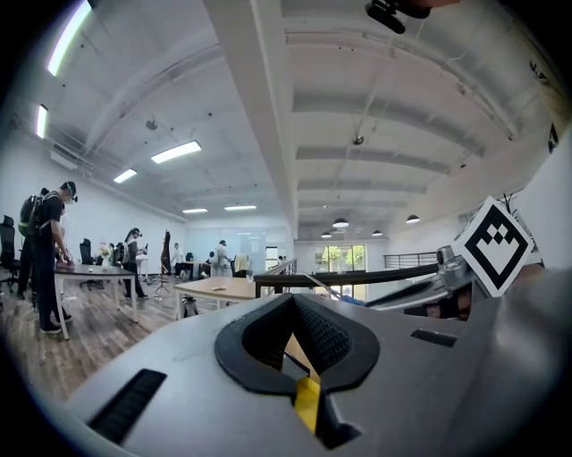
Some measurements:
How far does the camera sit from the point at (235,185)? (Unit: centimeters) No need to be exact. 449
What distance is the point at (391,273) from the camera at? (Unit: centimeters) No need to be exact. 78
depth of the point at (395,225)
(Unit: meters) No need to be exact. 5.86
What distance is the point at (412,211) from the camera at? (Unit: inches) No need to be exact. 195
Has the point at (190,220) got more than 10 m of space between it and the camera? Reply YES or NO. NO
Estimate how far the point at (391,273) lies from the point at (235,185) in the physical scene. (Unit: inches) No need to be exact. 193
